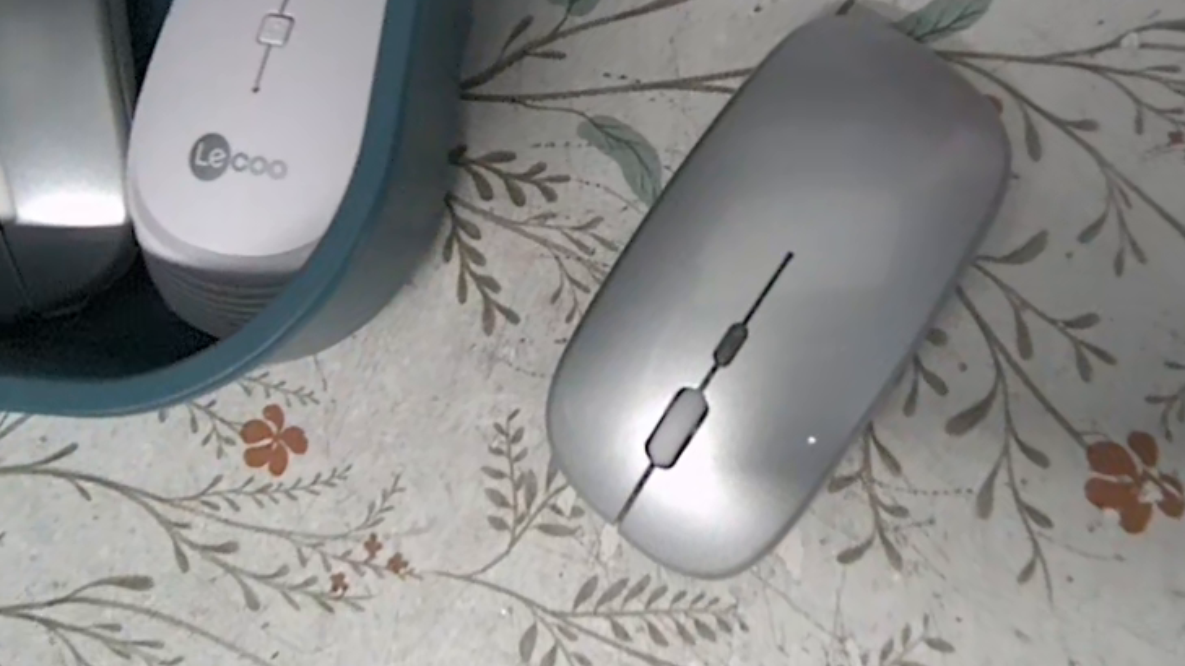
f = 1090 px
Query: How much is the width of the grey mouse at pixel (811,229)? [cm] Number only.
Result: 5.6
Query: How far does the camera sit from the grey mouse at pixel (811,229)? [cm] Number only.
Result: 21.0
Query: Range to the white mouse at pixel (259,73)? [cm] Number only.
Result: 21.9
